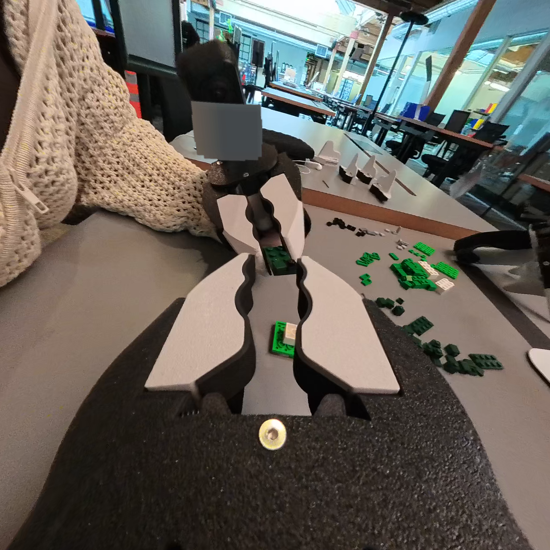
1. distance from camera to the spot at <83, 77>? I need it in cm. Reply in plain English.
It's 23.5 centimetres away.
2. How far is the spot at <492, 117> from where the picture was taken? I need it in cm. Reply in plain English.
About 413.0 centimetres.
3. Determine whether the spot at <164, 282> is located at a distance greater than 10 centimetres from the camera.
yes
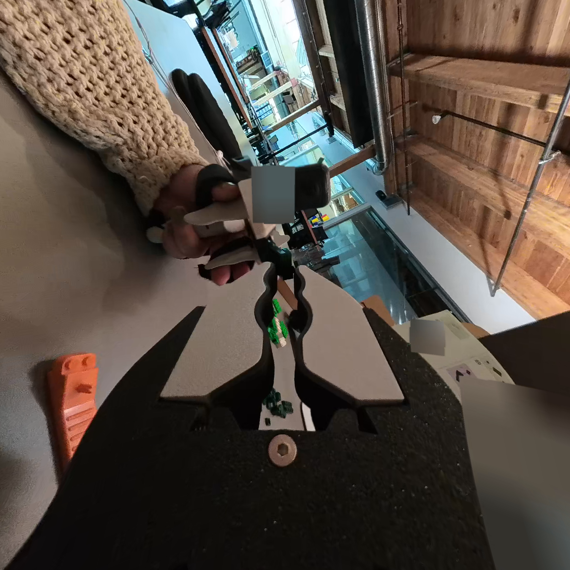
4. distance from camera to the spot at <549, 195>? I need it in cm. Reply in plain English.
It's 275.1 centimetres away.
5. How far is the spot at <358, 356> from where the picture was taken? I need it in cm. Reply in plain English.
About 7.5 centimetres.
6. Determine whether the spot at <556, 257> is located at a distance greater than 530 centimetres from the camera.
no
